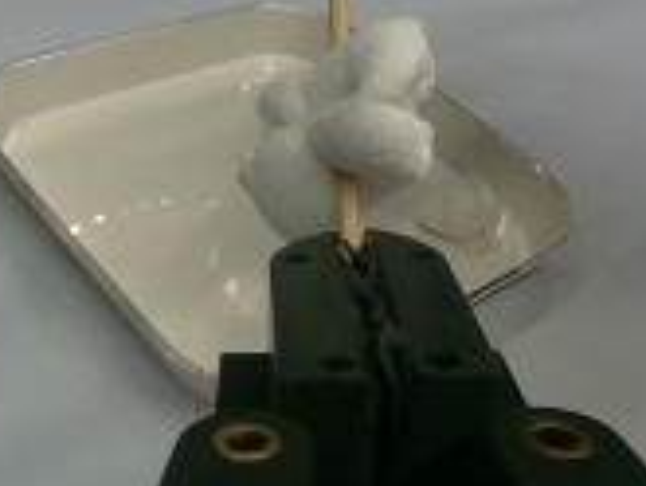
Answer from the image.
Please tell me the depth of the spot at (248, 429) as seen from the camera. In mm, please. Depth: 73 millimeters.
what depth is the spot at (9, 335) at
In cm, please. 21.4 centimeters or so.
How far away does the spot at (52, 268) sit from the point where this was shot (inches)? Estimated at 9.2 inches.
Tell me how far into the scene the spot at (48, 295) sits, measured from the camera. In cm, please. Close to 22.6 centimeters.
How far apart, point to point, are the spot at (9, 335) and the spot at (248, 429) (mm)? It's about 160 millimeters.
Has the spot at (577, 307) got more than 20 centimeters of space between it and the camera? yes
